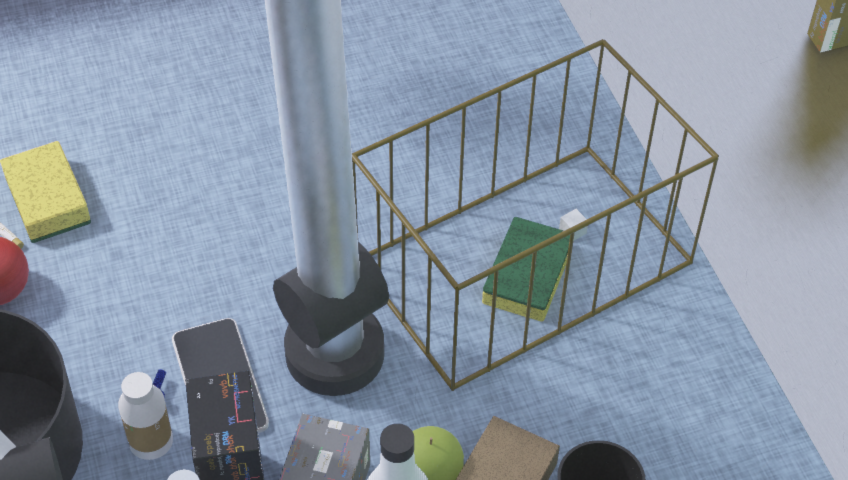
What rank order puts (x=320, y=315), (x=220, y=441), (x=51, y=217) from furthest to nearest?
(x=51, y=217) → (x=320, y=315) → (x=220, y=441)

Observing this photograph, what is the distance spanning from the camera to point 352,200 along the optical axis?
1435mm

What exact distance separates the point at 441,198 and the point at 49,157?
459 mm

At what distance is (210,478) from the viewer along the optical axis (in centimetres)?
142.4

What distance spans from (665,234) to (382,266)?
1.073 ft

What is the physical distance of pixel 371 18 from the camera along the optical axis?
197.4 centimetres

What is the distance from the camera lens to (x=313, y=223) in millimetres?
1429

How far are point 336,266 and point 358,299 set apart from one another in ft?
0.209

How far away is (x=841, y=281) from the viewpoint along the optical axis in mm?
2596

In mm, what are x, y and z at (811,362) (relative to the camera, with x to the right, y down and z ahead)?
(633, 200, 2493)

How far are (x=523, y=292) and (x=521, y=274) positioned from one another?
0.025m

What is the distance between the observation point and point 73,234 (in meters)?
1.750

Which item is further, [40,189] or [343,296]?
[40,189]

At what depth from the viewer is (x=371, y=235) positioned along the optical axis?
5.754 ft

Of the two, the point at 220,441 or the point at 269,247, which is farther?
the point at 269,247

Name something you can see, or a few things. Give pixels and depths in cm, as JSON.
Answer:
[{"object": "bottle", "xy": [145, 417], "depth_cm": 151.0}, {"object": "box", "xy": [224, 427], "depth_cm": 141.3}]

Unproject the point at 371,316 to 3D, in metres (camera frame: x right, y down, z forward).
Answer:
(-0.056, 0.082, 1.641)

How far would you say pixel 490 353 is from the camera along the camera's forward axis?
161.2 centimetres
